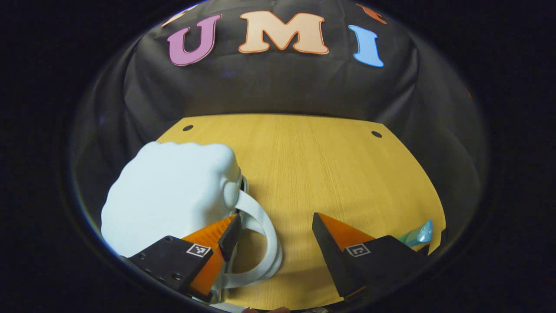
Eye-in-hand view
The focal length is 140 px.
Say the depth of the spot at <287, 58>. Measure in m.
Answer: Around 0.378m.
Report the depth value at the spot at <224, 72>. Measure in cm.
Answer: It's 41.4cm away.
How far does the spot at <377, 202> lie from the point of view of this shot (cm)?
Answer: The camera is 22.6cm from the spot at <377, 202>.
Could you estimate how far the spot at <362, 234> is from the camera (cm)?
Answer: I'd estimate 8.3cm.
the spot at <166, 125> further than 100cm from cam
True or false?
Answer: false
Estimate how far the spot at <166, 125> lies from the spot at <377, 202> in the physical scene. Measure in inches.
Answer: approx 38.3in
